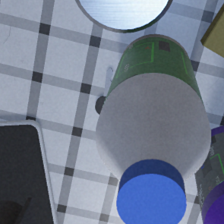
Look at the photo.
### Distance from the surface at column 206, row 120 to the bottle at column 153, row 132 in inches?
approximately 1.7 inches

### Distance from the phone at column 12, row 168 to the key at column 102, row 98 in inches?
approximately 4.6 inches

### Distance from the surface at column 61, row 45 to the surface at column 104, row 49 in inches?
approximately 1.6 inches

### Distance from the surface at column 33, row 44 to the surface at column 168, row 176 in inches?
approximately 9.6 inches

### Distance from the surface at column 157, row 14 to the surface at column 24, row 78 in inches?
approximately 5.7 inches

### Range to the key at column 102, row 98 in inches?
approximately 14.9 inches

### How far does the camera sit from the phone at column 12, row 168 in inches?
approximately 16.2 inches

